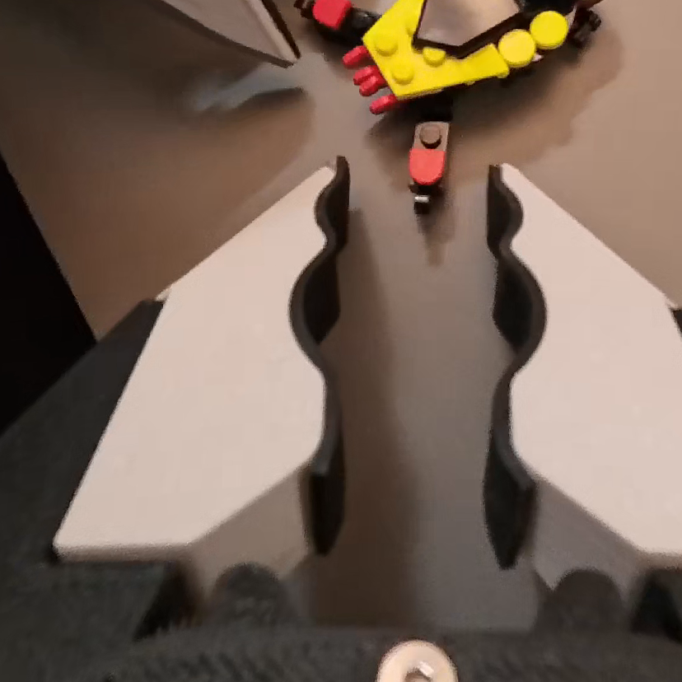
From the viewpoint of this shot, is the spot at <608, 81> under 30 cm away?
yes
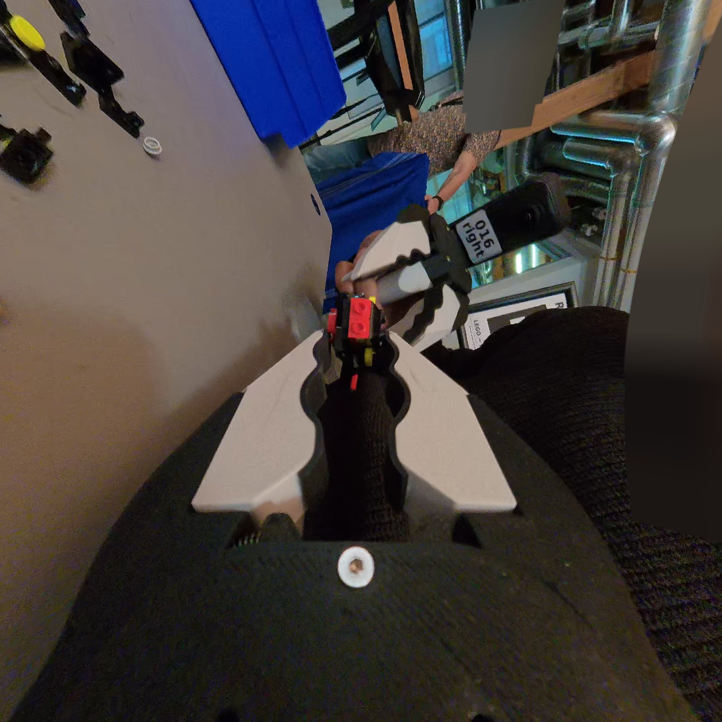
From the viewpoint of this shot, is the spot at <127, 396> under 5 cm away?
no
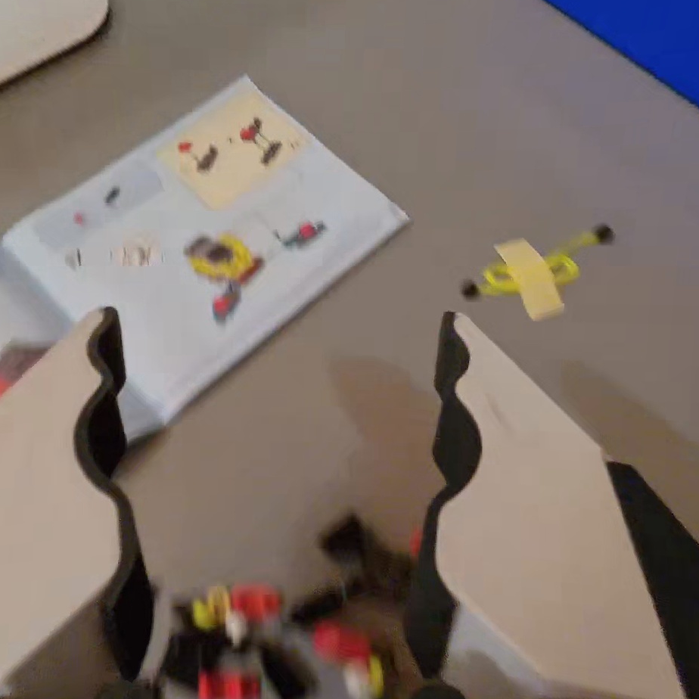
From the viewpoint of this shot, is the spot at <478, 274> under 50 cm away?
yes
